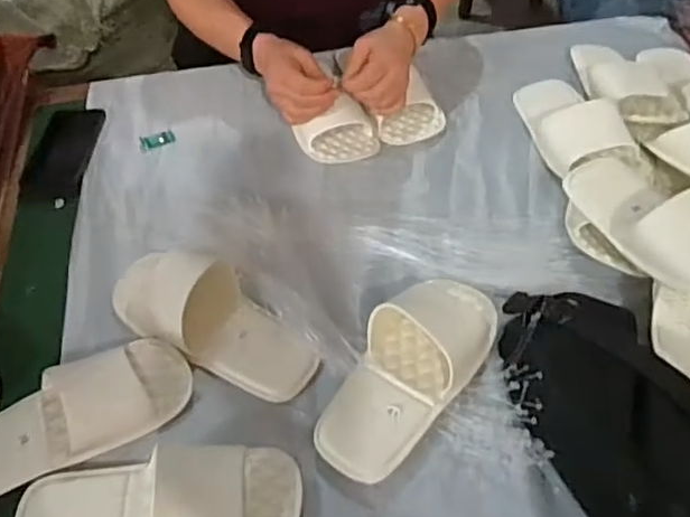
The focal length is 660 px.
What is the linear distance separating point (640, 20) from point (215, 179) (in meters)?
0.73

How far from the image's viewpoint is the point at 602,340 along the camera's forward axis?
1.854ft

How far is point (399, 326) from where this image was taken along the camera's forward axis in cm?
66.0

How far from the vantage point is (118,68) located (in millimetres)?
1609

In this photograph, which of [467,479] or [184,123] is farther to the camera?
[184,123]

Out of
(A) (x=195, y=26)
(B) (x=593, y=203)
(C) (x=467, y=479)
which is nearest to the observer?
(C) (x=467, y=479)

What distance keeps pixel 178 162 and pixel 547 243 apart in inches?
18.14

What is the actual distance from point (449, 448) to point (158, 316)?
29.8cm

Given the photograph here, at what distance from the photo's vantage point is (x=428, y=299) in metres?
0.65

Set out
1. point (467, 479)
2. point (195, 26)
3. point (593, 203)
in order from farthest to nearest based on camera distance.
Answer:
point (195, 26), point (593, 203), point (467, 479)

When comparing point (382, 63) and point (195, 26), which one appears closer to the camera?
point (382, 63)

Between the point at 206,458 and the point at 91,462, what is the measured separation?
0.11 m

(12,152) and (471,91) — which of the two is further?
(471,91)

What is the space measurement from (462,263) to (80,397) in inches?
15.98

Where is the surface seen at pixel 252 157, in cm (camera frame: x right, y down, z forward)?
(-12.1, -13.3, 83.4)

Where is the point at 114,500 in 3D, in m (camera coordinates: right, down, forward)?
(-0.193, 0.200, 0.546)

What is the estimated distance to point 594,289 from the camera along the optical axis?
707 mm

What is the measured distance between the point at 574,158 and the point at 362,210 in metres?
0.26

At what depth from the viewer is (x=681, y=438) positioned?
530mm

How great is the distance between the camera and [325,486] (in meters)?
0.56

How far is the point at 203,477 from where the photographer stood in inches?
20.77

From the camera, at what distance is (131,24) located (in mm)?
1596

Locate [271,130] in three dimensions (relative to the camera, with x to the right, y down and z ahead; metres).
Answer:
(-0.101, -0.175, 0.873)
